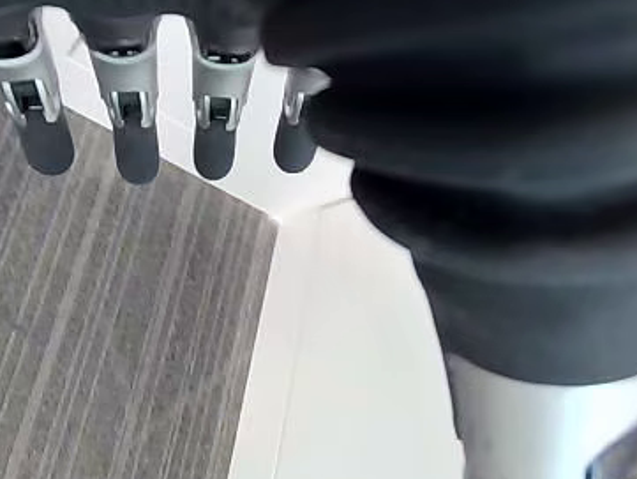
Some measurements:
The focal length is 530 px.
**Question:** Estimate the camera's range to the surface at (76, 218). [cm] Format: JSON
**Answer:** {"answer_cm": 57.8}

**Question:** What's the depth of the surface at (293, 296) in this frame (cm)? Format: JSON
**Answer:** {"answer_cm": 71.6}

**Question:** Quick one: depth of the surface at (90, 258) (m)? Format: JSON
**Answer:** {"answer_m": 0.581}

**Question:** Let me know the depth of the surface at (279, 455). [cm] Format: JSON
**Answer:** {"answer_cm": 63.4}

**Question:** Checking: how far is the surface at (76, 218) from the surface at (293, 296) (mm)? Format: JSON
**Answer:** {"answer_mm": 293}

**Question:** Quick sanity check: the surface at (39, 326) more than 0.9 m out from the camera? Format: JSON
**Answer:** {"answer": false}

